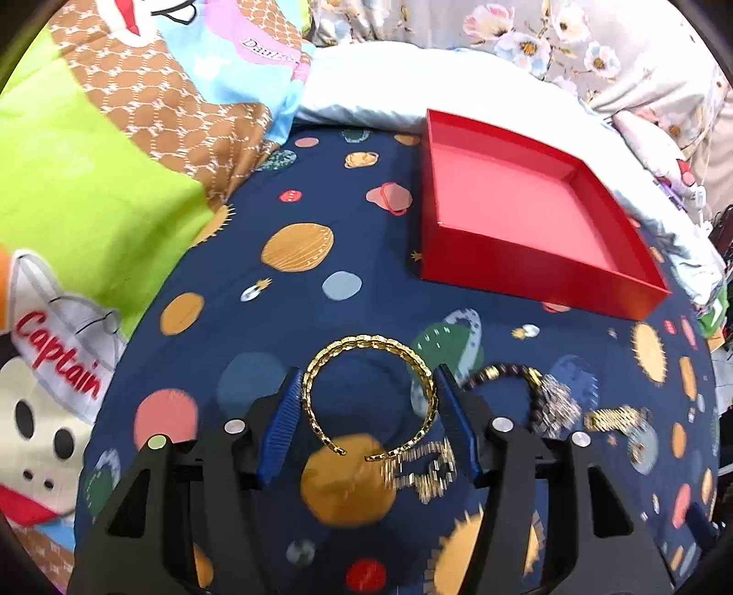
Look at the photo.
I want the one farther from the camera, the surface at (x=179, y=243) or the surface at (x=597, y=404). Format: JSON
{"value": "surface at (x=179, y=243)"}
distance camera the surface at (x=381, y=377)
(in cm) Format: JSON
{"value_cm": 14.9}
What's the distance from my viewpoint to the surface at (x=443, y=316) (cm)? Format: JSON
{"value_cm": 17.2}
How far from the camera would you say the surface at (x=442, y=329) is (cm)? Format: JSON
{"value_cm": 16.7}
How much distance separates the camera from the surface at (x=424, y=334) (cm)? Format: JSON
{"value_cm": 16.5}
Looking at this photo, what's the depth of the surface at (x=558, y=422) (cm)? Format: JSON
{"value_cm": 13.4}
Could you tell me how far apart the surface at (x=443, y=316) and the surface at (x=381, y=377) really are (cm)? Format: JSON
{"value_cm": 5.6}
